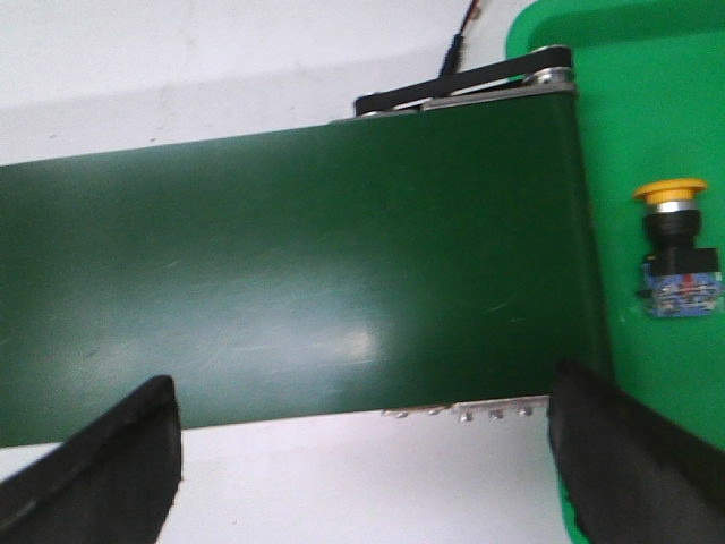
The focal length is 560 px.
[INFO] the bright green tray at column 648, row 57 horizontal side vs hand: right
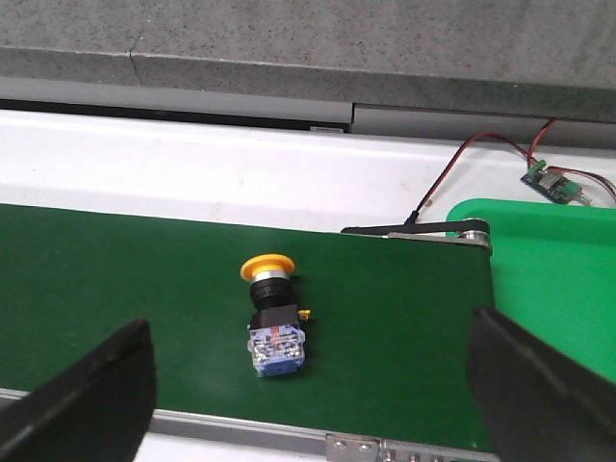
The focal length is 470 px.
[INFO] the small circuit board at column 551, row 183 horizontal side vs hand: right
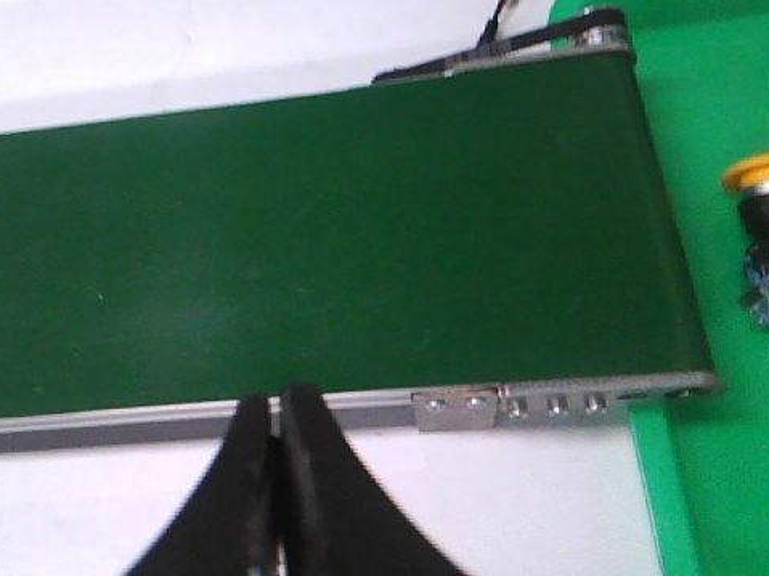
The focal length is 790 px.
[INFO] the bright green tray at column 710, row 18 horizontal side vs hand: right
